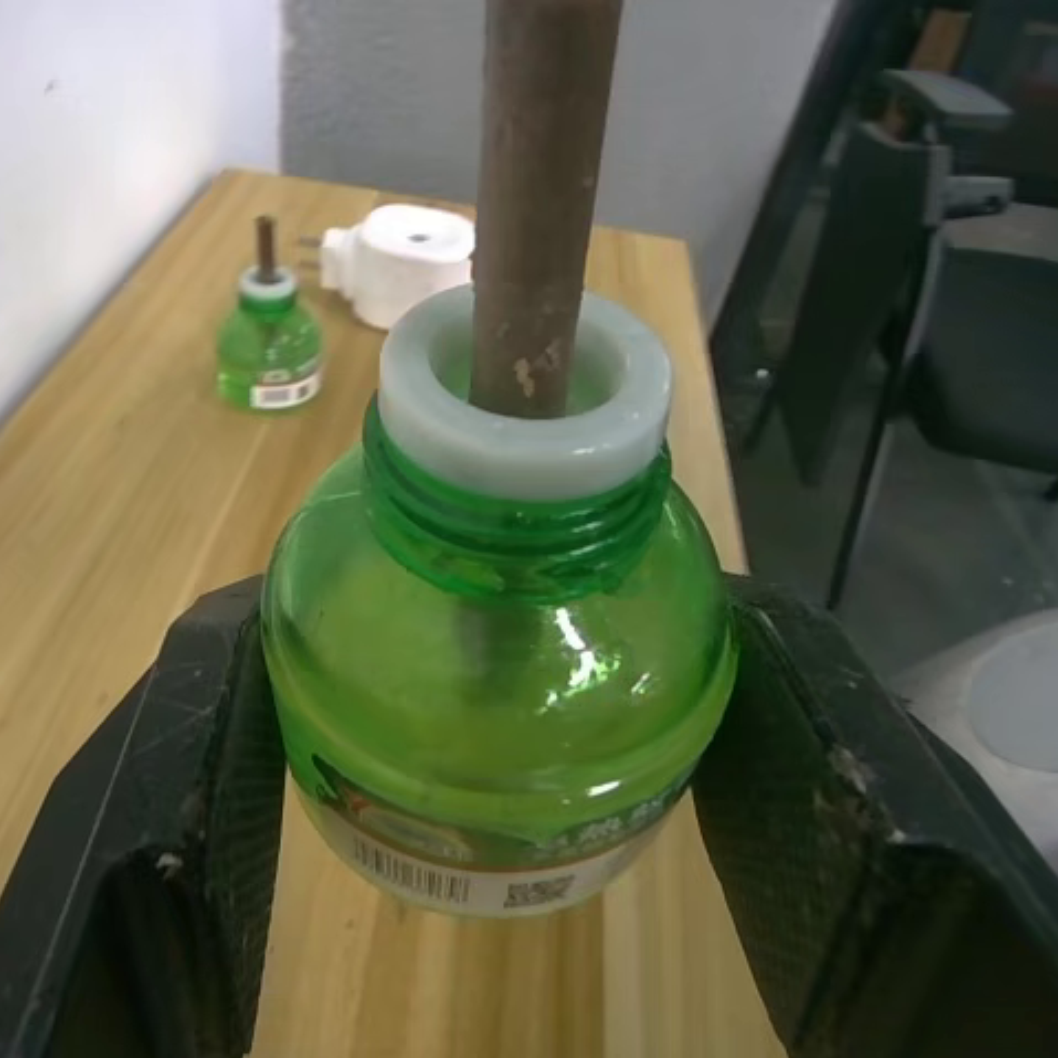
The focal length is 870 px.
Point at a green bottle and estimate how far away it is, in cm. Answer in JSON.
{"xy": [502, 652], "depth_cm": 6.5}
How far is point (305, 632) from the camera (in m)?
0.071
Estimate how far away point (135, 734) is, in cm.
6.6
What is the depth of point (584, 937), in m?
0.221
